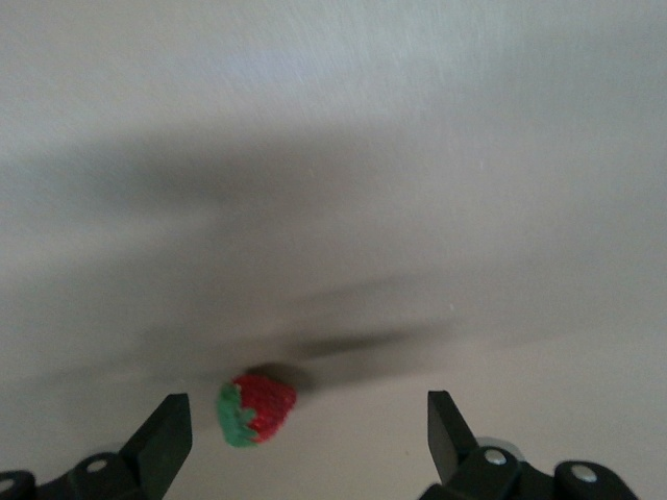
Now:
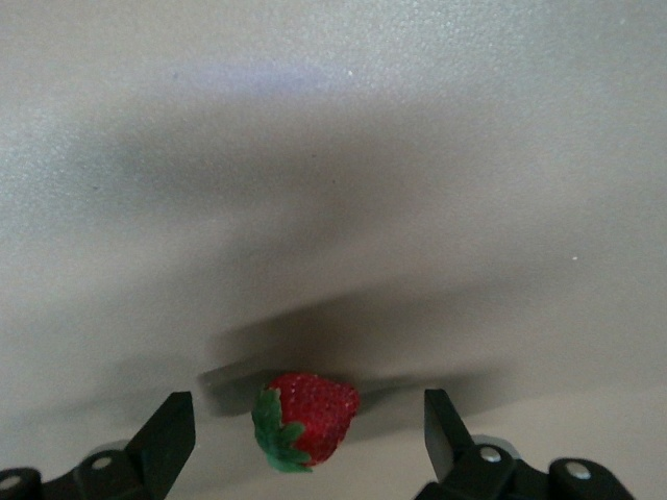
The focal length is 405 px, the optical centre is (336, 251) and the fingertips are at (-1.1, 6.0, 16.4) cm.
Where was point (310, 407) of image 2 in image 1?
[260, 398]
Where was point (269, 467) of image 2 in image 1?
[225, 441]
